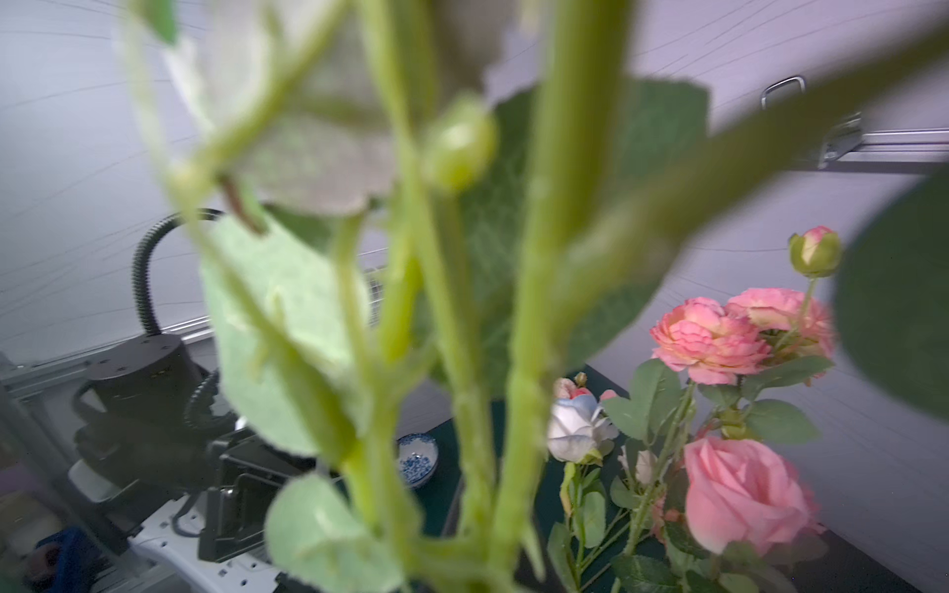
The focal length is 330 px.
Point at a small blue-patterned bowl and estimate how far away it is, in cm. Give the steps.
Position in the image: (417, 459)
Opposite edges: (417, 433), (419, 487)
Apparent size = sqrt((419 - 417)^2 + (487 - 433)^2) = 54 px
True size ≈ 11.8 cm
Distance = focal length * true size / apparent size = 330 * 11.8 / 54 = 72.1 cm
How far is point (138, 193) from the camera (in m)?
0.506
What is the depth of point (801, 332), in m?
0.241
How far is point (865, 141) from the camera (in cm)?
40.3
